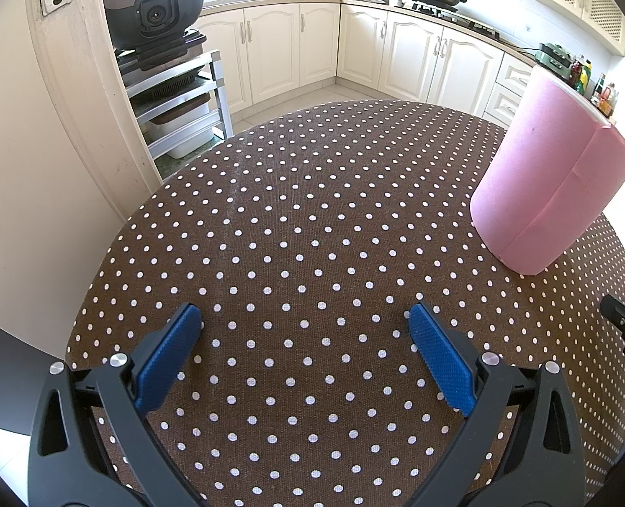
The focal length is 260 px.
Estimate the distance between the camera and the surface at column 106, row 179. Answer in millimetres. Digits only.
=> 163
Find the real distance, not the image one, between the surface at column 103, row 123 and the surface at column 512, row 313. Answer in millimetres. Digits only.
=> 313
Camera distance of the surface at column 405, row 408? Answer in millimetres. Digits only.
=> 91
If I'm looking through this camera, how far away is the surface at column 103, row 123? Answer in millimetres. Digits only.
=> 133
